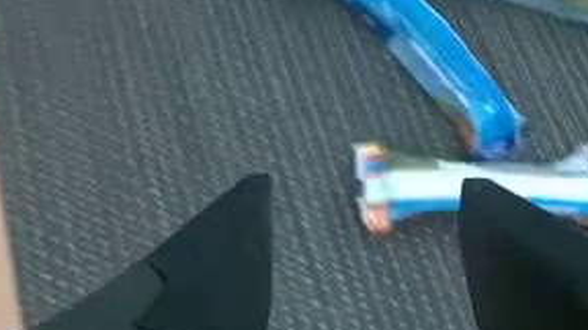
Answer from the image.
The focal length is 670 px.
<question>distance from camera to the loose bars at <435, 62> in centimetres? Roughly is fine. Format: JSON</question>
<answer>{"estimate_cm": 34}</answer>
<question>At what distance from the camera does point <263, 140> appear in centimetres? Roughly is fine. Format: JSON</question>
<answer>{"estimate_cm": 34}</answer>
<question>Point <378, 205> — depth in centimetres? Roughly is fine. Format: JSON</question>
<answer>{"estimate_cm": 32}</answer>
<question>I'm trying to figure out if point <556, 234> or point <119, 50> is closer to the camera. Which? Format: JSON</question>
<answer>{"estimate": "point <556, 234>"}</answer>
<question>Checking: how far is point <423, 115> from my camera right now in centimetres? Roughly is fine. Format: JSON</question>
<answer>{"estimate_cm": 35}</answer>
